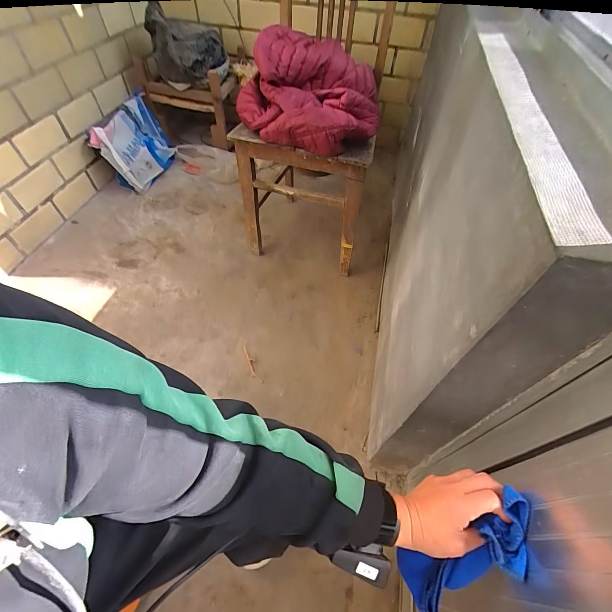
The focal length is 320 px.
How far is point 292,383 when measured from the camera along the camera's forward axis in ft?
3.603

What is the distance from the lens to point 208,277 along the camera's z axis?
4.264 feet

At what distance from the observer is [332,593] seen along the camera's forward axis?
2.286ft

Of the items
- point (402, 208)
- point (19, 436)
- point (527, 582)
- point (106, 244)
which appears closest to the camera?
point (19, 436)

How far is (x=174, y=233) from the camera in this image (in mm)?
1469

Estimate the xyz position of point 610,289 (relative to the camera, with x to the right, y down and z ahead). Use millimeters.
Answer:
(234, -12, 247)

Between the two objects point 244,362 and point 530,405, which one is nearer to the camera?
point 530,405

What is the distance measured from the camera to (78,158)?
58.97 inches

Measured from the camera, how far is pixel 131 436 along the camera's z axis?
0.642 feet

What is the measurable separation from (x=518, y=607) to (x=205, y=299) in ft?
3.704

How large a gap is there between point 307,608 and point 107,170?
6.389 ft

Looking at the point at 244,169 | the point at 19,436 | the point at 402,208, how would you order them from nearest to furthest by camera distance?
the point at 19,436, the point at 244,169, the point at 402,208

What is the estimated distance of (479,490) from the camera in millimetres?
386

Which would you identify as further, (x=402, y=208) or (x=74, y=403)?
(x=402, y=208)

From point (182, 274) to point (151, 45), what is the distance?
1.291 meters

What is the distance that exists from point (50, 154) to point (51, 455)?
167.8 centimetres

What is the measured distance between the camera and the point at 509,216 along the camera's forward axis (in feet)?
1.073

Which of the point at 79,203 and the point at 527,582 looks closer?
the point at 527,582

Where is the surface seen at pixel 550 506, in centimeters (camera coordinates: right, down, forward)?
(25.9, 21.2, 34.0)

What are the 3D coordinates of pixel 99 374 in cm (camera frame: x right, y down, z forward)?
(-11.8, 3.9, 18.4)

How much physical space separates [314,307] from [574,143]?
36.66 inches

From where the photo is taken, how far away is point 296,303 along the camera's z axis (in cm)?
122.6

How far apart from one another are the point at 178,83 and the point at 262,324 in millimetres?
1482
